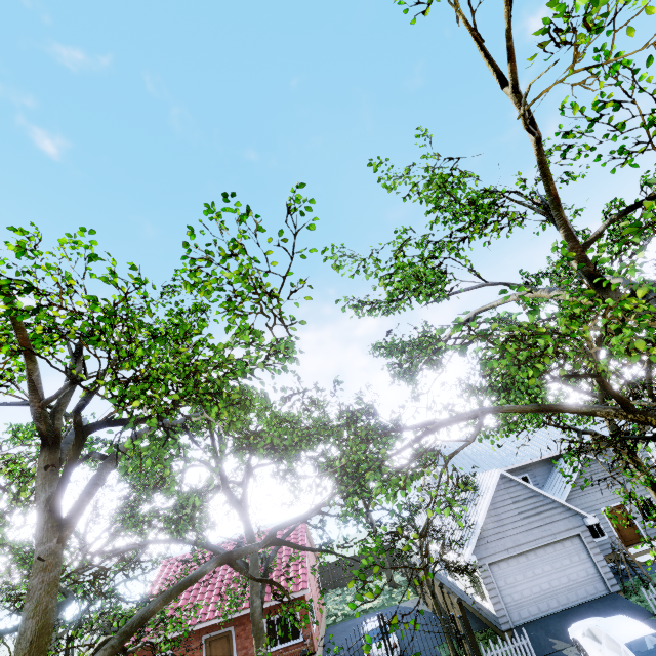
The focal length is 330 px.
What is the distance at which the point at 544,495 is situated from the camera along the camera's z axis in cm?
1719

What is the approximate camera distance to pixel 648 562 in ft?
30.5

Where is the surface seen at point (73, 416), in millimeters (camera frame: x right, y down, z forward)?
(-4520, 1573, 5820)

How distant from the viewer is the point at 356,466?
8984 millimetres

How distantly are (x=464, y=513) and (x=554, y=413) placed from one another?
1531 centimetres

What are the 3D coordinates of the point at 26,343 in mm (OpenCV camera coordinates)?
(-6101, 321, 6629)

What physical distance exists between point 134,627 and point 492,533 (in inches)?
667

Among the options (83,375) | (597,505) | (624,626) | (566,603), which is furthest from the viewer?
(597,505)

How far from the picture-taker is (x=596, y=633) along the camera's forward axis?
1210 cm

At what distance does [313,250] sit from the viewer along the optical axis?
214 inches

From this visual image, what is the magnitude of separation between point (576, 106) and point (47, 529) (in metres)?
10.7

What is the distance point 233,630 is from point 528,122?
25.2 m

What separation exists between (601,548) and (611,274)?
24.9 m

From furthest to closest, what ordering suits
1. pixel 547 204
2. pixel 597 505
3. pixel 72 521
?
pixel 597 505
pixel 547 204
pixel 72 521

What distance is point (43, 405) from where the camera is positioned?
671cm

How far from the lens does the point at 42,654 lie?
186 inches

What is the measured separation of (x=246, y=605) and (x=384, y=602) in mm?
11991

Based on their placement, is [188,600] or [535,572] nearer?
[535,572]

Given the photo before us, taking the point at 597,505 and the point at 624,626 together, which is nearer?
the point at 624,626

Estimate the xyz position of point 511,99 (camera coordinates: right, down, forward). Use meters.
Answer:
(3.38, -4.19, 6.02)

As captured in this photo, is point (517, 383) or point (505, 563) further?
point (505, 563)

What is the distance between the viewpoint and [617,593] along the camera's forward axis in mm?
15125

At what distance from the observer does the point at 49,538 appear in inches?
216
